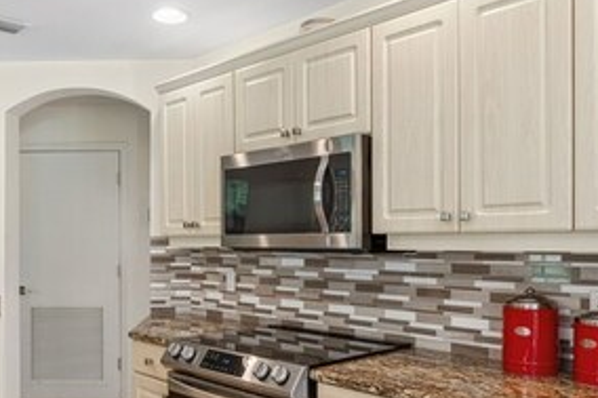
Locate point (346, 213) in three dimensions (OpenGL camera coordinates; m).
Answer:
(0.17, -0.06, -2.23)

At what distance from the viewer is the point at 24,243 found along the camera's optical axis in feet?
14.9

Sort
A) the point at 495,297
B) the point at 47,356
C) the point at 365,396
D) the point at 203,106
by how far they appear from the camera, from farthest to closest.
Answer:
the point at 47,356
the point at 203,106
the point at 495,297
the point at 365,396

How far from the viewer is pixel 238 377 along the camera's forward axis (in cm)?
207

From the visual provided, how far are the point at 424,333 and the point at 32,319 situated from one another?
3353 mm

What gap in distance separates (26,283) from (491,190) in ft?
12.6

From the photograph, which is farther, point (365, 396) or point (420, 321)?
point (420, 321)

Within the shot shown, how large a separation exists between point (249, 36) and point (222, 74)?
39 centimetres

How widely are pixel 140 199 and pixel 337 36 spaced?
266 centimetres

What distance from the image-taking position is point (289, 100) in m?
2.54

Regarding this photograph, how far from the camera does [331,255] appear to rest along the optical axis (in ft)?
9.05

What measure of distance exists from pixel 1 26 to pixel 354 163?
190 cm

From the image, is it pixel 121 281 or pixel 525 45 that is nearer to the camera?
pixel 525 45

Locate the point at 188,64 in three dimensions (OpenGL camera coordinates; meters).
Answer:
(-0.64, 0.76, -3.44)

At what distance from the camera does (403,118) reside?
7.06 ft

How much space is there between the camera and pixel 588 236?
1.75 m

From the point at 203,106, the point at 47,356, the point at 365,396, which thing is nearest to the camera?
the point at 365,396

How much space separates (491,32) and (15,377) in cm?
324

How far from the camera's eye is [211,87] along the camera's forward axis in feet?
9.53

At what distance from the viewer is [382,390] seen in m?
1.75

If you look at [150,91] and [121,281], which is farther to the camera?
[121,281]

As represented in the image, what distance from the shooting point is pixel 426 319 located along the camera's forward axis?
2366 millimetres

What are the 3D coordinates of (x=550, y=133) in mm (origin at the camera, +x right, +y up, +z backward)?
(724, 182, -1797)
